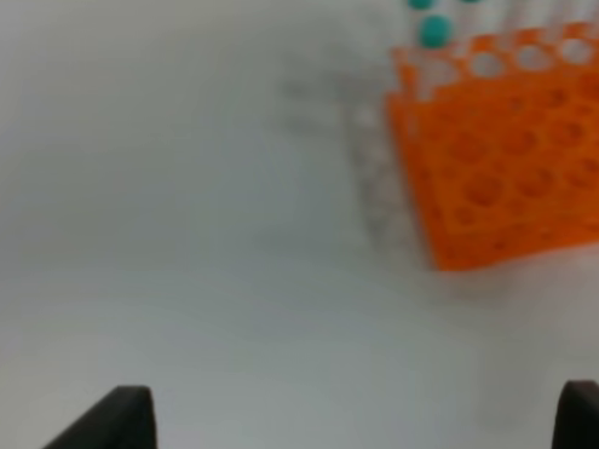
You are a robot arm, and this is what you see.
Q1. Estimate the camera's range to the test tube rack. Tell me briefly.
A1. 51.2 centimeters, roughly.

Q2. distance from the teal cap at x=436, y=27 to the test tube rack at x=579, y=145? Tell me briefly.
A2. Straight line: 13.2 centimeters.

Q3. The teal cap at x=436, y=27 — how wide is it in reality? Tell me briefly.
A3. About 1.9 centimeters across.

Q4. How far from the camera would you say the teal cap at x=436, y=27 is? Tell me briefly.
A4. Around 47.1 centimeters.

